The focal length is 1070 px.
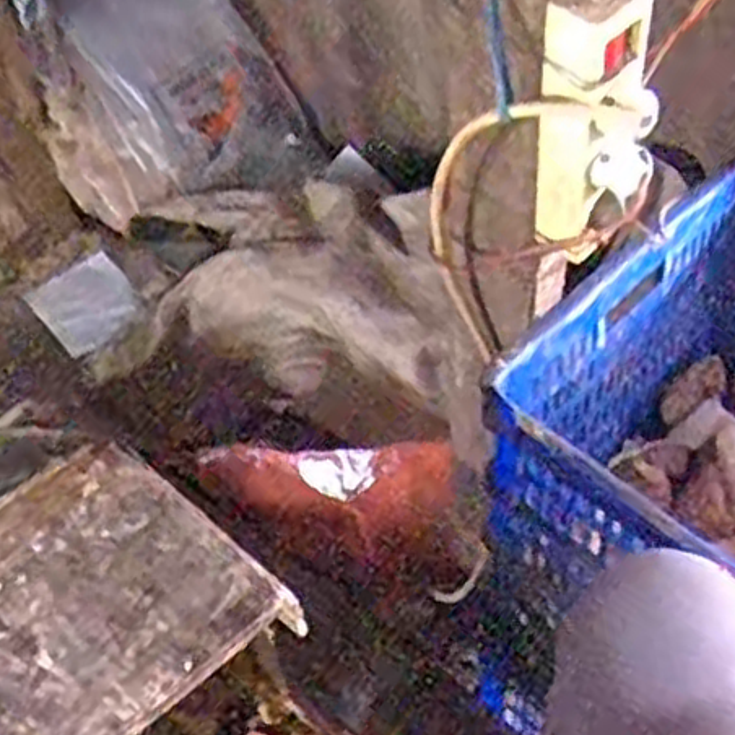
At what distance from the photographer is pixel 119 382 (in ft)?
5.29

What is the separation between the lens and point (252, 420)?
1548 mm

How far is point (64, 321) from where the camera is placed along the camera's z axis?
184.5 centimetres

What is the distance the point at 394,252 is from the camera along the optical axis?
1455 mm

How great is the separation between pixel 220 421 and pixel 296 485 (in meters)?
0.35

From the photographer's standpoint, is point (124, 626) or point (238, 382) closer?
point (124, 626)

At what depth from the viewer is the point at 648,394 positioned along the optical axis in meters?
1.04

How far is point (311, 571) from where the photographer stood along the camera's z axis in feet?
4.17

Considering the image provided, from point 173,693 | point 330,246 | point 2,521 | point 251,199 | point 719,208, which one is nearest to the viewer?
point 173,693

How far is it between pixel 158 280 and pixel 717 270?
3.047 ft

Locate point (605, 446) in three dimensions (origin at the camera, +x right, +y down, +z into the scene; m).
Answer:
(0.226, 0.075, 1.004)

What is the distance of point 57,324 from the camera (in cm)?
184.5

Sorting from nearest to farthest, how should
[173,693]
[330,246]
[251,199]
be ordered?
[173,693] < [330,246] < [251,199]

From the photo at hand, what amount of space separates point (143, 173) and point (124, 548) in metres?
1.28

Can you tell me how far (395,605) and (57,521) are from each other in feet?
2.32

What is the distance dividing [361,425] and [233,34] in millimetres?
683

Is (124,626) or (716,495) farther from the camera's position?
(716,495)

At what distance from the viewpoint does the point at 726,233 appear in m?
1.00

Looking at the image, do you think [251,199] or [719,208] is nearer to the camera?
[719,208]

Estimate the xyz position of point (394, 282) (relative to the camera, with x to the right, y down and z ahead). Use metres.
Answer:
(0.036, -0.112, 1.418)

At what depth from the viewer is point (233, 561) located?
54.7cm

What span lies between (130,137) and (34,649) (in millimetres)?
1320

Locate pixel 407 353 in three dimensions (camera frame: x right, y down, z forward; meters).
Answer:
(0.052, -0.018, 1.393)
